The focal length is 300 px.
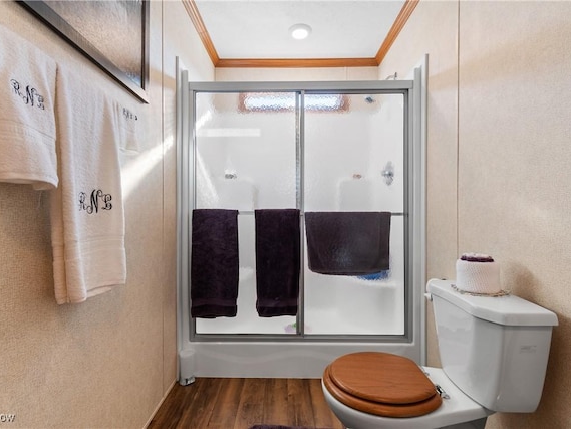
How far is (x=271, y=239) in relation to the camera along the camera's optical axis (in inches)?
71.3

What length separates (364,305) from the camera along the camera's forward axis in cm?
194

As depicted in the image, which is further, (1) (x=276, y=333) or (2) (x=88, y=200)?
(1) (x=276, y=333)

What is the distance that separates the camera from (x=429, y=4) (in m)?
1.73

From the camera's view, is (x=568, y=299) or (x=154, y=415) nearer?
(x=568, y=299)

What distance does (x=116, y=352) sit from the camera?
1.15m

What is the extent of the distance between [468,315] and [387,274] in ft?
3.06

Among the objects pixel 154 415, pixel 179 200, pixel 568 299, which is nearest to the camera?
pixel 568 299

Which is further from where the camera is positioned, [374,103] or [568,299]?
[374,103]

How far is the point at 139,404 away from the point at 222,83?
1772 mm

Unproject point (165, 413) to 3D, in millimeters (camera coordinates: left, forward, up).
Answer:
(619, 1529, -1019)

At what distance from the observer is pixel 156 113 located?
1.52m

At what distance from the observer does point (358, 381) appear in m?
1.05

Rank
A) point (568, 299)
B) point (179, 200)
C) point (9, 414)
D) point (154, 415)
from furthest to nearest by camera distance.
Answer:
point (179, 200)
point (154, 415)
point (568, 299)
point (9, 414)

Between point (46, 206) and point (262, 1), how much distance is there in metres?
1.86

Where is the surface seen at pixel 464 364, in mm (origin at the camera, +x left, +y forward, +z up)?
(-611, 1040, -512)

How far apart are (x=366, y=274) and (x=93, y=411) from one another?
1.48m

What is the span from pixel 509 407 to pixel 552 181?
27.1 inches

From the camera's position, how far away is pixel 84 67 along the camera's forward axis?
0.95 m

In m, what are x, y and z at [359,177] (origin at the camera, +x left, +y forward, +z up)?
(-0.47, 1.90, 0.23)

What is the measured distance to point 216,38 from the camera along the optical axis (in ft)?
7.83

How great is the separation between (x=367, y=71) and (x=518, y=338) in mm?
2529

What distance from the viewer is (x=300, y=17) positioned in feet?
6.92
